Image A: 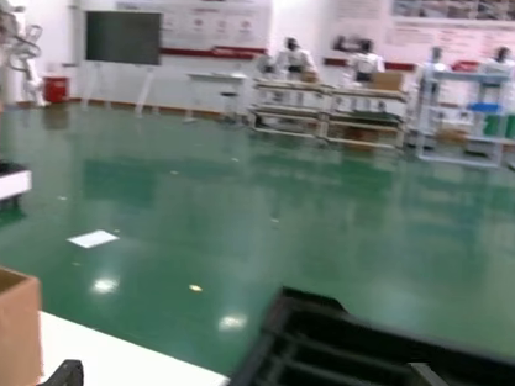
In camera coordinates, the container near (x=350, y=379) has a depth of 1.4 ft.
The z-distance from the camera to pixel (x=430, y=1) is 20.0 ft.
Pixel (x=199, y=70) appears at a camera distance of 23.0 ft.
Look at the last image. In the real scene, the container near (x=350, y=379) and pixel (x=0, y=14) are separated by 10.6 ft, point to point.
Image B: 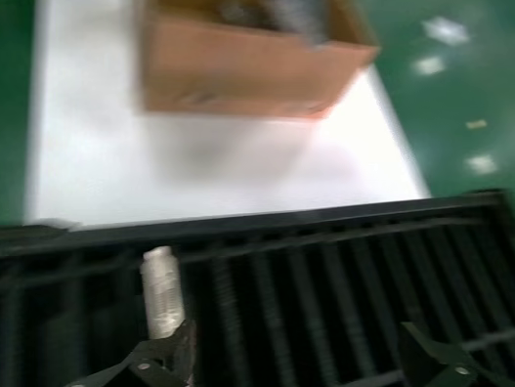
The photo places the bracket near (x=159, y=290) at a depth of 1.1 ft.
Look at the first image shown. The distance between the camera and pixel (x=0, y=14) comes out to 9.4 ft.
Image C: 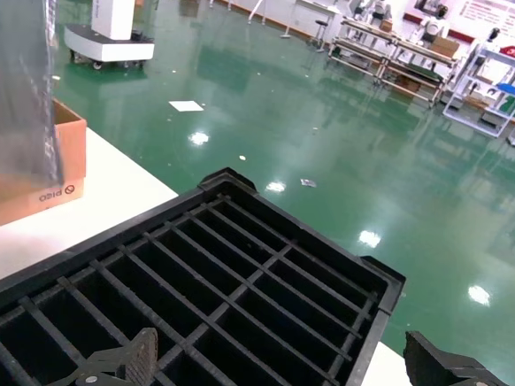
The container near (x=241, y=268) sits 1.6 ft from the camera.
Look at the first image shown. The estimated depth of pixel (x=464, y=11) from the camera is 19.8 ft.
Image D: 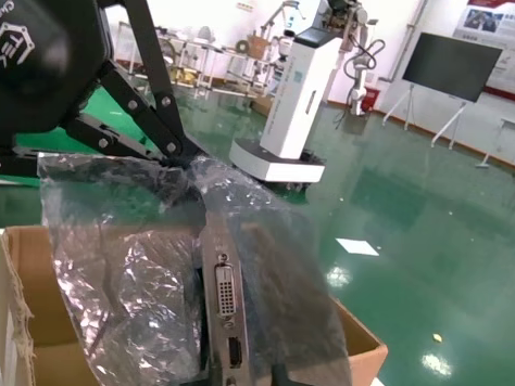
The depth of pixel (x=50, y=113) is 0.6 ft.
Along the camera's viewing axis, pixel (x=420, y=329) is 6.9 ft out.
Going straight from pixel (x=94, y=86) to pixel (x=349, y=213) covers 10.5 ft.
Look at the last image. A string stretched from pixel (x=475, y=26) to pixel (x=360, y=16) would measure 13.3 ft.
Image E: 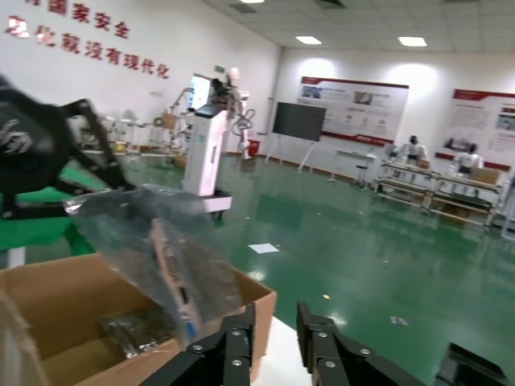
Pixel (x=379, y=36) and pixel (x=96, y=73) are 16.7 ft apart.
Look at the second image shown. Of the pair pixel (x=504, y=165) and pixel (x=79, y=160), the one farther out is pixel (x=504, y=165).
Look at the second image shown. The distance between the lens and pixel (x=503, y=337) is 1.4 ft.
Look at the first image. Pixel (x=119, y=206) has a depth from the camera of 11.1 ft.
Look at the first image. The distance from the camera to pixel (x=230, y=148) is 18.1 ft.
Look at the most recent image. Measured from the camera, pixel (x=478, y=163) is 16.9 ft away.
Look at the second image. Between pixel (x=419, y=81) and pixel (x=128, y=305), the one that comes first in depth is pixel (x=128, y=305).
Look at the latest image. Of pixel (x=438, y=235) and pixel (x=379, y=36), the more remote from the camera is pixel (x=379, y=36).
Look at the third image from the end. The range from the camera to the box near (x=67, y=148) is 1.9 ft.
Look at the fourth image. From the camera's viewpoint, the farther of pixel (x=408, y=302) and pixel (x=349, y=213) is pixel (x=349, y=213).
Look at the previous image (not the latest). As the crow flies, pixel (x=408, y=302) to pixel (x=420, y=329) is 0.7 ft.
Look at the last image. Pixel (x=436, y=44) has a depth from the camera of 18.4 ft.
